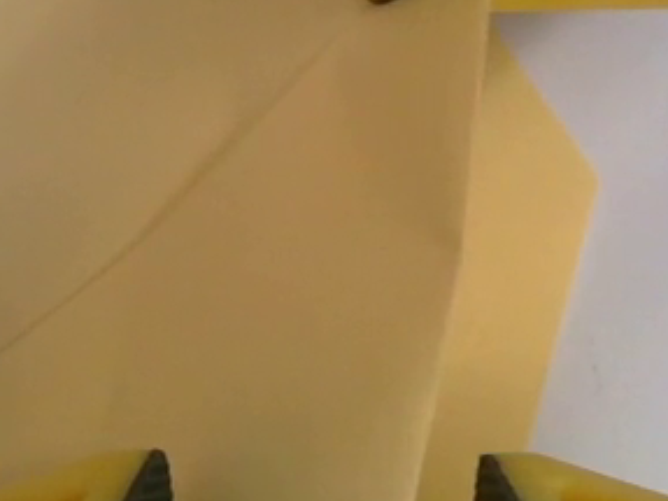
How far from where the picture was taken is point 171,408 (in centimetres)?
13.0

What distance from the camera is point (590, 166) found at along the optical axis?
5.92 inches

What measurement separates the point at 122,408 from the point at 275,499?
27 millimetres

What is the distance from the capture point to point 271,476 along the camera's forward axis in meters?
0.121

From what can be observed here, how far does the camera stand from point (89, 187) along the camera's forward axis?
0.149 meters

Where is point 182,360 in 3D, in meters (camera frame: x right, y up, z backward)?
(-0.021, -0.015, -0.132)

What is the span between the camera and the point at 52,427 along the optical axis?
133mm

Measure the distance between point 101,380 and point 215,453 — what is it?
22mm

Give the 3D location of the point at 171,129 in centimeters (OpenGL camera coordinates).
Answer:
(-2.6, 2.0, -14.7)

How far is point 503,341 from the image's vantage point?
13.8 cm

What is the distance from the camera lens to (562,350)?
0.451ft

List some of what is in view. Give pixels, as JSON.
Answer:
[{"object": "paper", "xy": [247, 201]}]

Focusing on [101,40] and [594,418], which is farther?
[101,40]

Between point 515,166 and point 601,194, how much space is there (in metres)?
0.014

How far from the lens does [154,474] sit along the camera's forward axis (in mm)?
89

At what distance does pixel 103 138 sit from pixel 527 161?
7.0 cm

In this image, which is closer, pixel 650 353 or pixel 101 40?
pixel 650 353
